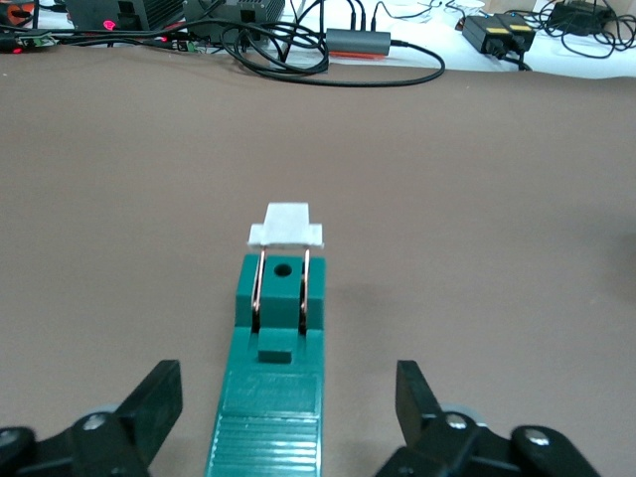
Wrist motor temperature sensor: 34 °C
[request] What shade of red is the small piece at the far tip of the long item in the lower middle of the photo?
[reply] It is white, not red.
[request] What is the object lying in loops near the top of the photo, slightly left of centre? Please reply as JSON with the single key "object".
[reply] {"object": "black cable"}
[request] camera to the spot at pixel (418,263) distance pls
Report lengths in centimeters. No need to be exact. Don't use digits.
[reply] Twenty-six centimetres
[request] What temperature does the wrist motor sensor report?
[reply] The wrist motor sensor reports 34 °C.
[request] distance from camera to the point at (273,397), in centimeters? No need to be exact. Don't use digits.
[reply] Sixteen centimetres
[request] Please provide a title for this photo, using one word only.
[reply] Gripper
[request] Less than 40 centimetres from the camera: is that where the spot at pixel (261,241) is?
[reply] Yes
